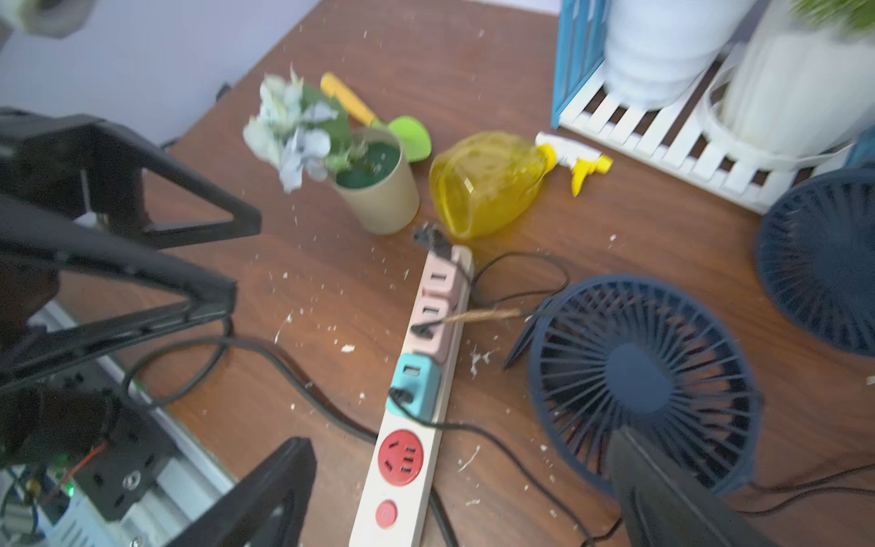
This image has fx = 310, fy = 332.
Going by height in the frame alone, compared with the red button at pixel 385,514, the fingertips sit higher.
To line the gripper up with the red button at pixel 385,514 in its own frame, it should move 0.050 meters to the left and 0.156 meters down.
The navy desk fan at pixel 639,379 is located 0.138 meters from the end effector's fingertips.
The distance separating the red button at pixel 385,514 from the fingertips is 0.176 meters.
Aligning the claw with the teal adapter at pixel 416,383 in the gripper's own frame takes 0.027 meters to the left and 0.071 meters down.
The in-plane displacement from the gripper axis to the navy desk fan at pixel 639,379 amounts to 0.108 meters to the right and 0.043 meters down.
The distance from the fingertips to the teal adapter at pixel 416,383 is 0.123 meters.
